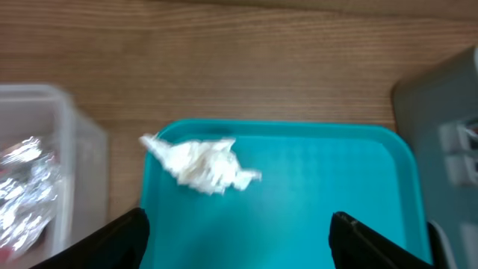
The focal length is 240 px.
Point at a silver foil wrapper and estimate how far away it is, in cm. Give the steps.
Location: (26, 195)
Endpoints: (31, 137), (31, 246)
Size in the image = 246 - 137 = 109 px
True size ≈ 11.2 cm
Depth = focal length · true size / size in the image = 240 · 11.2 / 109 = 24.7 cm
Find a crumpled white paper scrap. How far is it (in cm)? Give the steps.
Location: (202, 164)
Endpoints: (198, 191), (201, 141)
Size in the image = √((201 - 198)² + (191 - 141)²) = 50 px
True size ≈ 5.0 cm
Depth = focal length · true size / size in the image = 240 · 5.0 / 50 = 24.0 cm
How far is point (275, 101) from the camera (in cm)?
29.9
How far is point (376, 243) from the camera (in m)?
0.067
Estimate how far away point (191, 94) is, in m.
0.293
